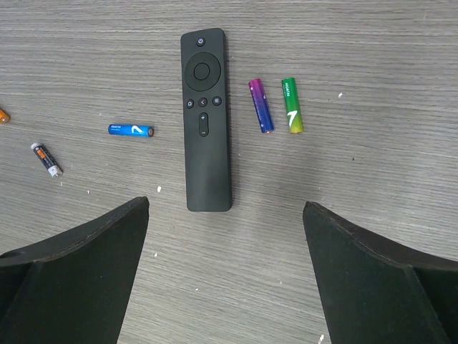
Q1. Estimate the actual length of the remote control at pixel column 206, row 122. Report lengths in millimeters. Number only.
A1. 148

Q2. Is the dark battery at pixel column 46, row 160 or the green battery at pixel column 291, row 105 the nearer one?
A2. green battery

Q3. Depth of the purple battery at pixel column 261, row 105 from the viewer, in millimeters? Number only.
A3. 220

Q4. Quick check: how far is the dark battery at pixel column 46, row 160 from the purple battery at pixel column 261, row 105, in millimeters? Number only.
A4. 223

